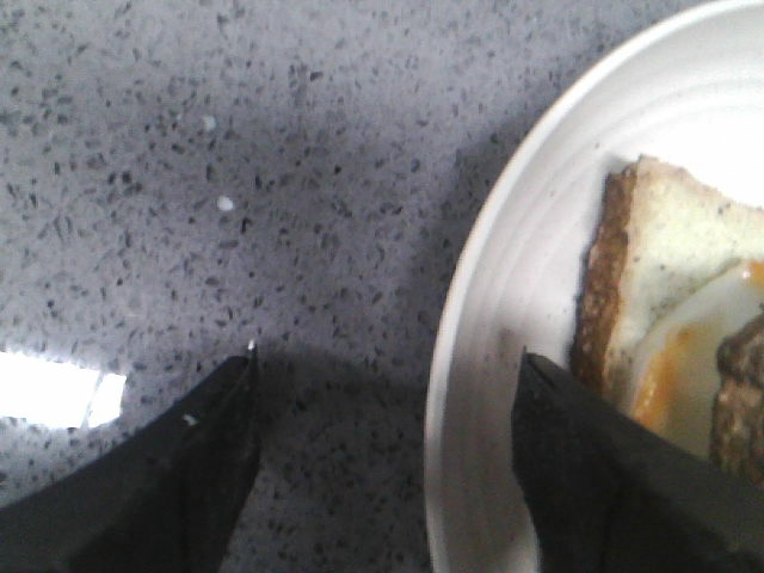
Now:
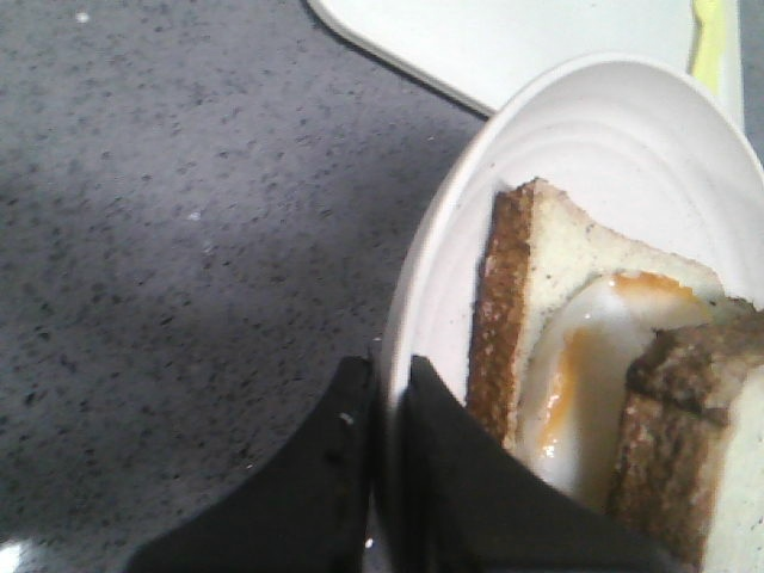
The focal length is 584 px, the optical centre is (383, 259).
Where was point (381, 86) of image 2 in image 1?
out of view
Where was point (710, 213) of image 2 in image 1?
out of view
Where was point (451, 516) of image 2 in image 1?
on the gripper
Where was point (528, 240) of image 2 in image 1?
moved
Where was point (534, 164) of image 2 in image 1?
moved
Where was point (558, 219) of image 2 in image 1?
moved
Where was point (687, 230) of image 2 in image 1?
out of view
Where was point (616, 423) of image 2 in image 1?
moved
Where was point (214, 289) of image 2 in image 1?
hidden
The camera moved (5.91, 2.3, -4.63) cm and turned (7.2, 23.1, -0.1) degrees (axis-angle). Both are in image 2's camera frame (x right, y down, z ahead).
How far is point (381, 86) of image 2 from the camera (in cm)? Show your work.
Match in image 1: out of view, so can't triangulate
Depth by eye ≈ 26.6 cm
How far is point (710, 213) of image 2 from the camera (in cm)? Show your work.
Match in image 1: out of view, so can't triangulate
Depth by eye ≈ 21.8 cm
